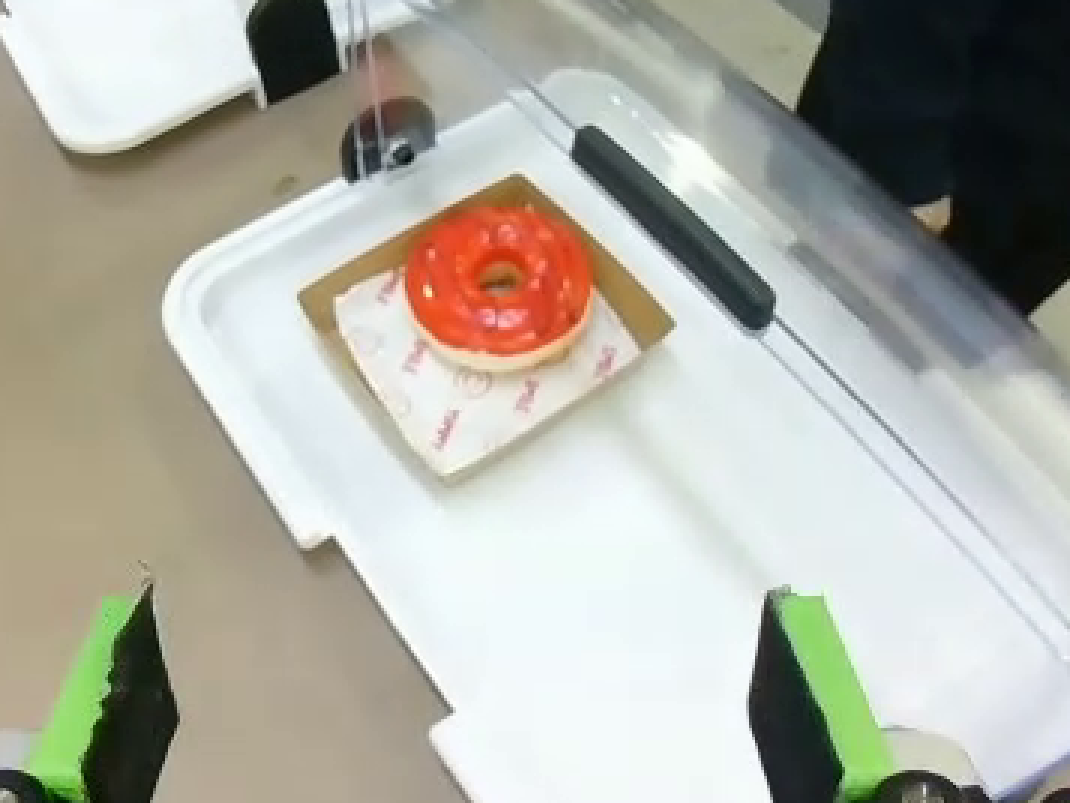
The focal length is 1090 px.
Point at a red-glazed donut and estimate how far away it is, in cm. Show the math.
Location: (493, 274)
Opposite edges: (406, 289), (591, 289)
Size in pixels = 591 - 406 = 185 px
Physical size ~ 9.1 cm
Depth = focal length * physical size / size in pixels = 1090 * 9.1 / 185 = 53.6 cm
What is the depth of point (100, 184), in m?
0.64
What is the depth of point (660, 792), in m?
0.41
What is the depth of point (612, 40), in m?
0.41
